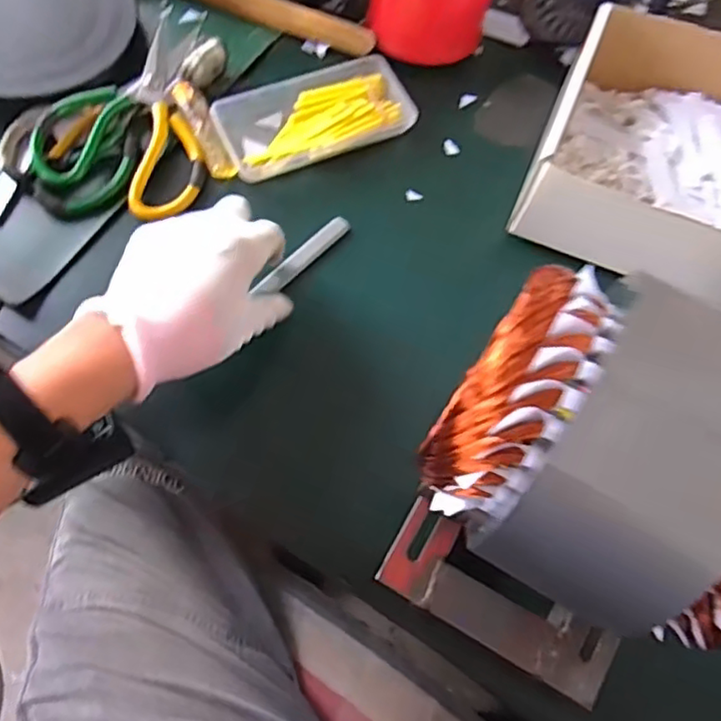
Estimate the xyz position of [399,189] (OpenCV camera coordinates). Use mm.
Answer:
(29, -138, 522)

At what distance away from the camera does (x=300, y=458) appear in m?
0.49

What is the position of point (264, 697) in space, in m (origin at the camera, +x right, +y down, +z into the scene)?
(-0.080, 0.277, 0.505)

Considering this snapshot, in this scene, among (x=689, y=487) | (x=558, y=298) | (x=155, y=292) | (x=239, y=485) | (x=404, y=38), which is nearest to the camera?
(x=689, y=487)

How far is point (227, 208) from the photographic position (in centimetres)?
41.1

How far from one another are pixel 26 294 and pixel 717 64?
0.56 meters

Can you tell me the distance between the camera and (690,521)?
0.790 feet

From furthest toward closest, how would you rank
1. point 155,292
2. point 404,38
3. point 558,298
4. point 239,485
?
point 404,38 → point 239,485 → point 155,292 → point 558,298

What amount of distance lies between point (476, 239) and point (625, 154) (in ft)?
0.40

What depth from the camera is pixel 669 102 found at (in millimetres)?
528

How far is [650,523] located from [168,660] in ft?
1.27

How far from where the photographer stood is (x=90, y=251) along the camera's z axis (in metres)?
0.47

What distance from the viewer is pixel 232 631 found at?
52.4 cm

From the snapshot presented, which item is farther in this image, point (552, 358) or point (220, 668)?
point (220, 668)

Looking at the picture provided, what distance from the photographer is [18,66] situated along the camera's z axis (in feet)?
1.66

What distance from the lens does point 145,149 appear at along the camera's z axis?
49.9cm

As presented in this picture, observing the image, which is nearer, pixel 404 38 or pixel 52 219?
pixel 52 219

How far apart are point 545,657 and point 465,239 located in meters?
0.30

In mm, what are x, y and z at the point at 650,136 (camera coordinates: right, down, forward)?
(215, -167, 501)

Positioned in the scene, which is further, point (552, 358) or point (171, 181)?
point (171, 181)

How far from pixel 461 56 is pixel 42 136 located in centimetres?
36.7

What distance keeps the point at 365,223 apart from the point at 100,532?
340 millimetres

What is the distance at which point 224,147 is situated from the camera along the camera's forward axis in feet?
1.65
